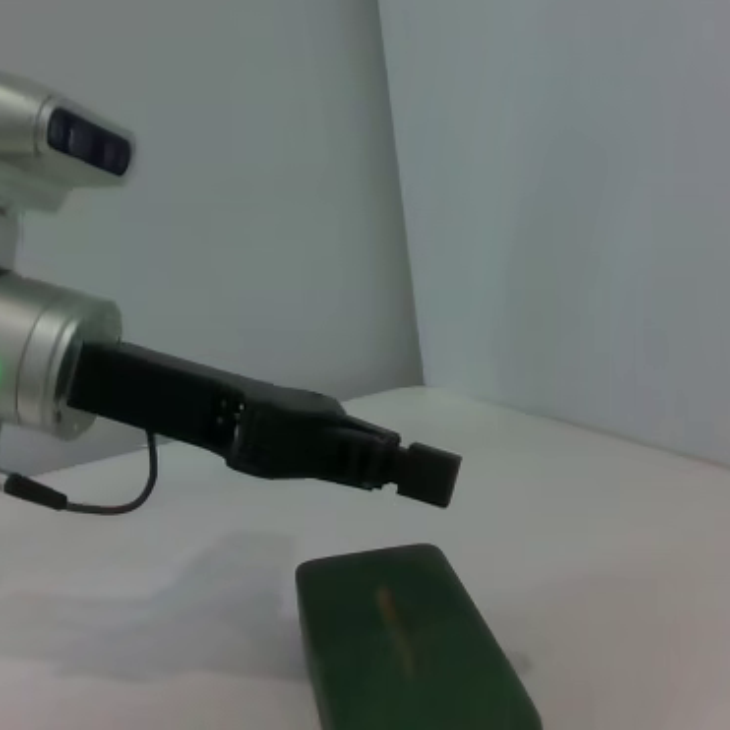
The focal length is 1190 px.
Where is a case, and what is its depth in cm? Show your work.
Position in the image: (412, 652)
Endpoints: (305, 659), (492, 634)
Apparent span = sqrt((492 - 305)^2 + (659 - 634)^2) = 189 px
True span ≈ 6.9 cm
Depth = focal length * true span / apparent span = 1190 * 6.9 / 189 = 43.4 cm
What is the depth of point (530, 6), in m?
0.763
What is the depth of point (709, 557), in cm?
57.9
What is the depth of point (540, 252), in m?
0.805
